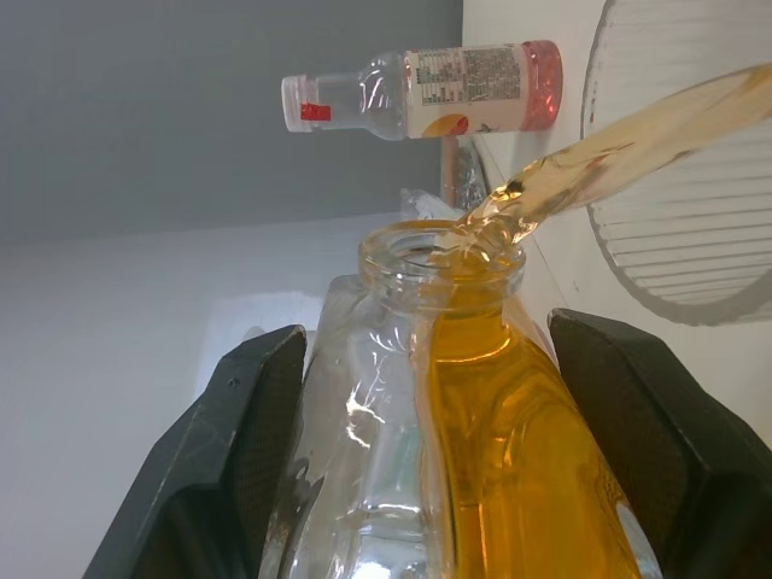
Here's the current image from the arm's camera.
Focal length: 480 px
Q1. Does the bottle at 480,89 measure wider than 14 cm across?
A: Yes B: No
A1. B

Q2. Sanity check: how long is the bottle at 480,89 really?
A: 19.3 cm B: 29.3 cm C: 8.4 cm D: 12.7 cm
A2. A

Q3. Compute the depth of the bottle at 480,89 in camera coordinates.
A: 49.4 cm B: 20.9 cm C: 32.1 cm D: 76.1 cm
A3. C

